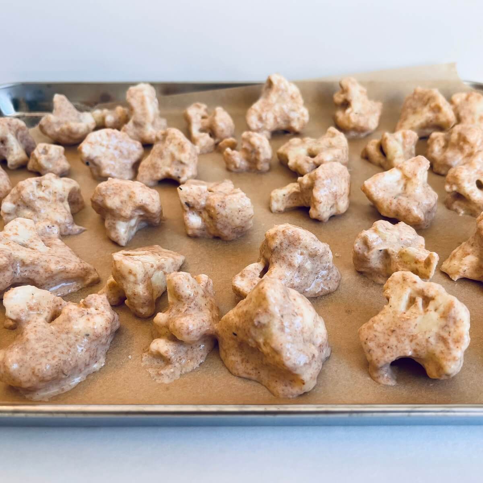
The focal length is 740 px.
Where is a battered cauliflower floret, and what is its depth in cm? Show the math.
Pixel: (274, 339)
Opposite edges: (242, 300), (313, 387)
Size in pixels = √((313 - 242)² + (387 - 300)²) = 112 px
Physical size ≈ 5.0 cm
Depth = focal length · physical size / size in pixels = 740 · 5.0 / 112 = 33.0 cm
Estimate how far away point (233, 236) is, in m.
0.425
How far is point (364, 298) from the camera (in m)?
0.385
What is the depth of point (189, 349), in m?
0.351
